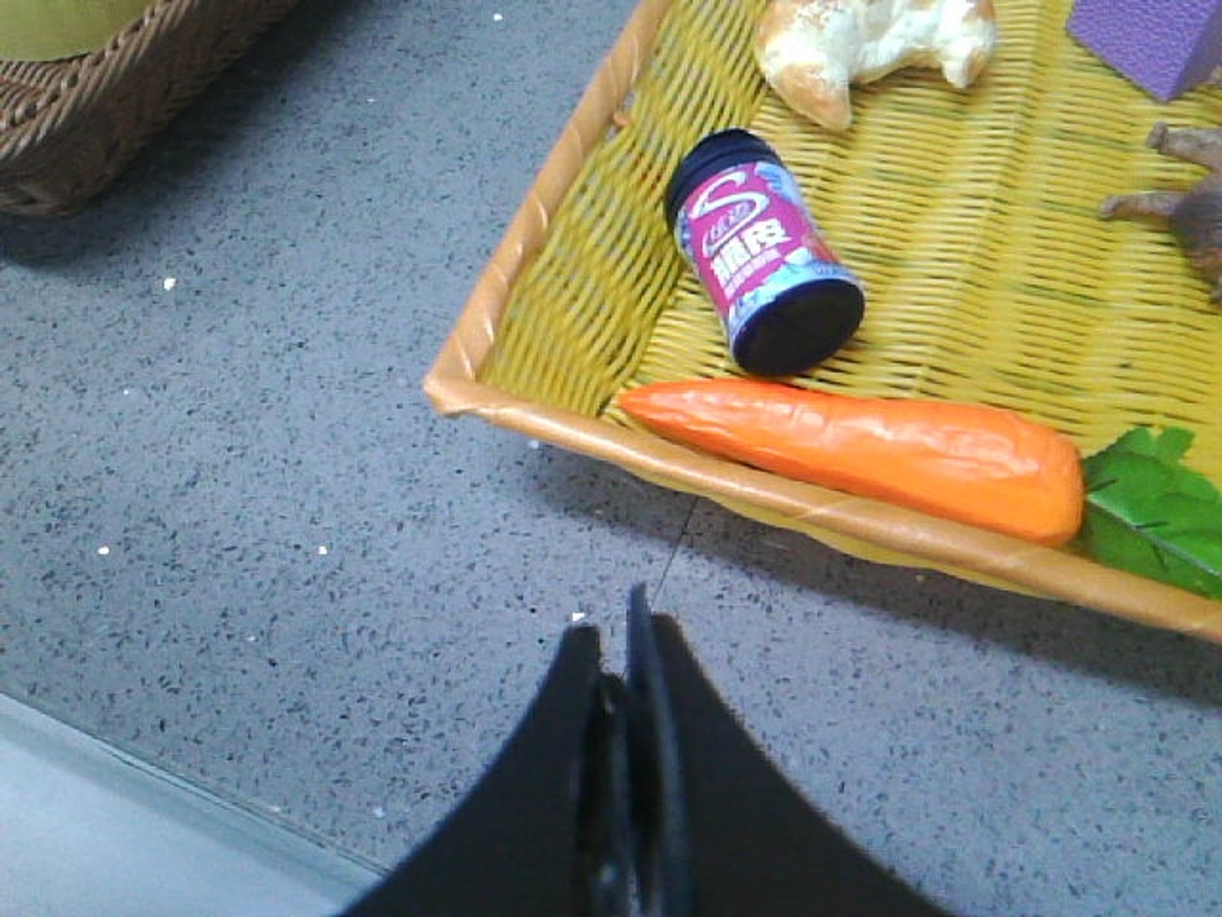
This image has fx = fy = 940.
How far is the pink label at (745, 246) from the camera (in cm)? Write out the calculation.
True span: about 4.1 cm
Endpoints: (700, 272), (806, 212)
Span in the image = sqrt((806 - 700)^2 + (272 - 212)^2) = 122 px
Depth = focal length * true span / span in the image = 940 * 4.1 / 122 = 31.6 cm
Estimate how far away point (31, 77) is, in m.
0.439
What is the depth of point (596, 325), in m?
0.325
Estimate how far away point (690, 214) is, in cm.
33.4
